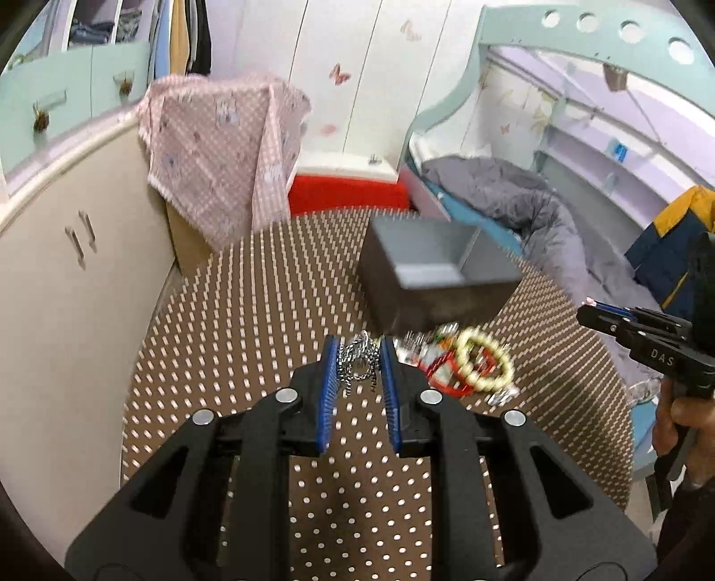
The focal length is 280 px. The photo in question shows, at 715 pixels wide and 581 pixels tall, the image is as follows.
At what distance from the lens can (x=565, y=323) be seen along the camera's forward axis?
11.94 inches

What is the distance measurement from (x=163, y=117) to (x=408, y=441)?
3.418ft

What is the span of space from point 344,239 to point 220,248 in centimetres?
83.1

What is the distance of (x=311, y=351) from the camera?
8.42 inches

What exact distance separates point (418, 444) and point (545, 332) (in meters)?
0.308

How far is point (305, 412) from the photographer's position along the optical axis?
0.239 ft

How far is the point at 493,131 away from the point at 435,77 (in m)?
0.575

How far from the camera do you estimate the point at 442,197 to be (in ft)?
4.107

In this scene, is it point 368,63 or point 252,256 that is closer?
point 252,256

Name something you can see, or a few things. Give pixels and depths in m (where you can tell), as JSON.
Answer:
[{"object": "silver chain necklace", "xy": [358, 358]}, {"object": "pink checked cloth", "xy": [224, 152], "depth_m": 0.773}, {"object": "grey open box", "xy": [436, 277]}, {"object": "brown polka-dot tablecloth", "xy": [250, 322], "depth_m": 0.221}, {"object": "cream cabinet", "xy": [54, 268]}]

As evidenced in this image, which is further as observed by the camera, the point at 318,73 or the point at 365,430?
the point at 318,73

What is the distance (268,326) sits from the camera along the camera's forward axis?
0.726ft

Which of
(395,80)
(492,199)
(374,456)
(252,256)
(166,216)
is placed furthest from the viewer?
(395,80)

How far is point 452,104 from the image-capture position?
4.629 ft

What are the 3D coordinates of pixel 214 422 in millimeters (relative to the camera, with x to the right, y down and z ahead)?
(-40, 40, 61)

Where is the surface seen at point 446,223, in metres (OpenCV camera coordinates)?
(0.094, -0.057, 0.284)

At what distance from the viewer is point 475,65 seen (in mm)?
1225

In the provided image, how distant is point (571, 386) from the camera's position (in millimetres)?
224
